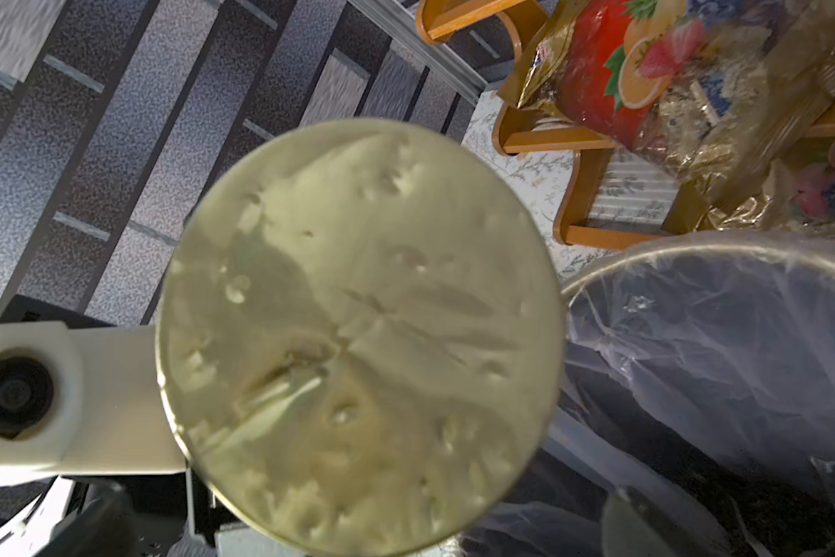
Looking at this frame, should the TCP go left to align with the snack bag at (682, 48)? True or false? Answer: False.
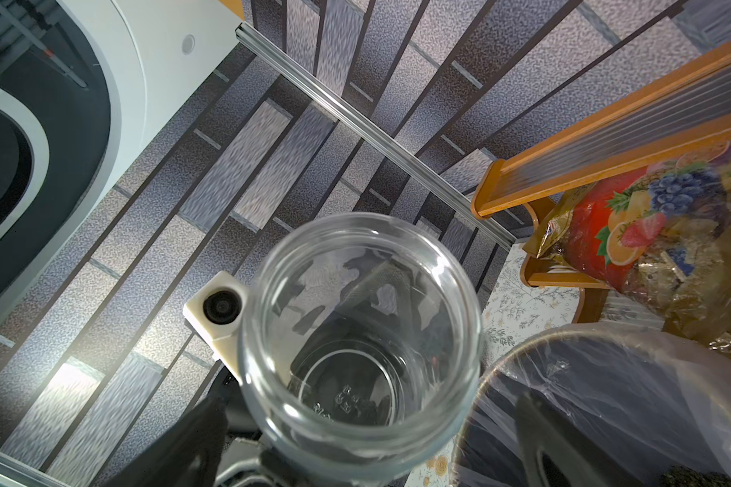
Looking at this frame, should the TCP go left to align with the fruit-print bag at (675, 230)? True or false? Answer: False.
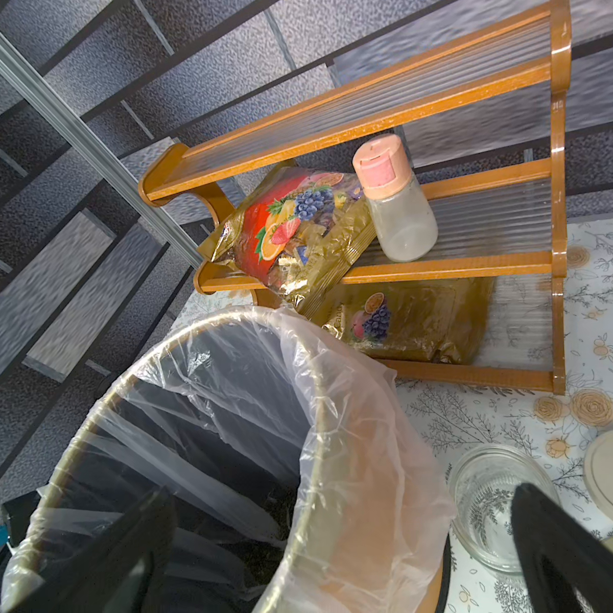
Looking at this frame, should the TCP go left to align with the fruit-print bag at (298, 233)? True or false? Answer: True.
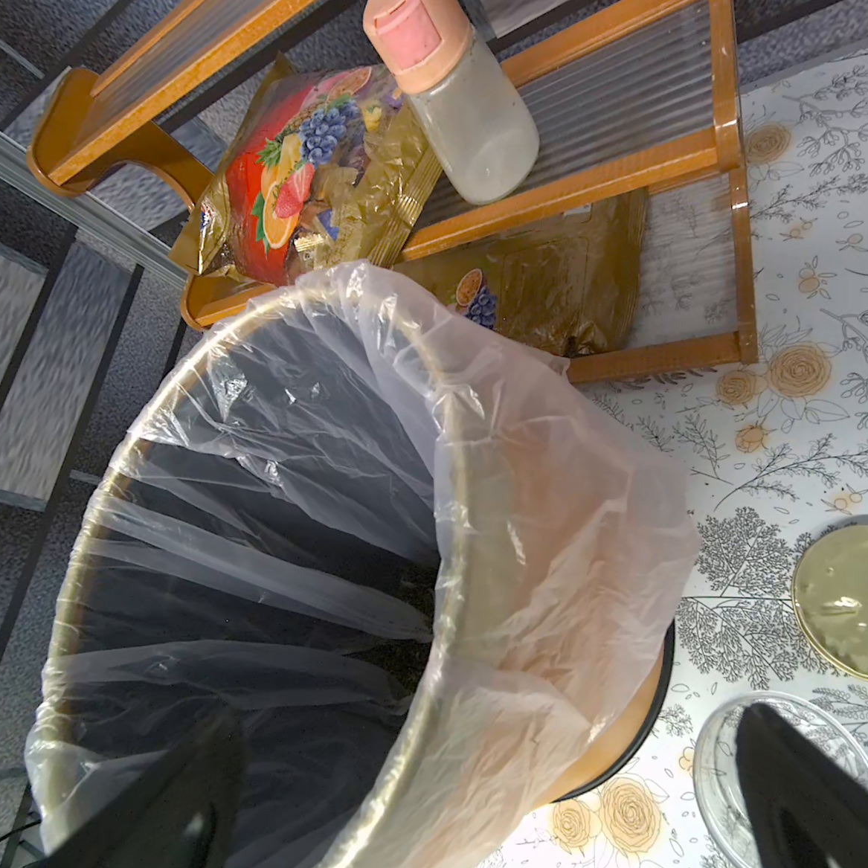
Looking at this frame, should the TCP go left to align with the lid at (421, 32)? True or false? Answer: True.
